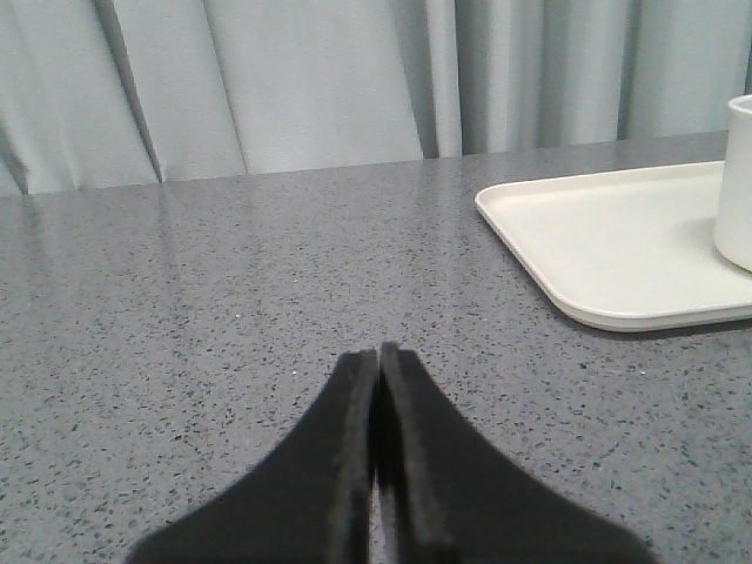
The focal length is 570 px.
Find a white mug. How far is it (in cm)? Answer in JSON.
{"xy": [734, 205], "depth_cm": 31.9}
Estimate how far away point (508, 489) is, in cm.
6.7
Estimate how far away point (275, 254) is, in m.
0.405
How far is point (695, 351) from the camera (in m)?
0.261
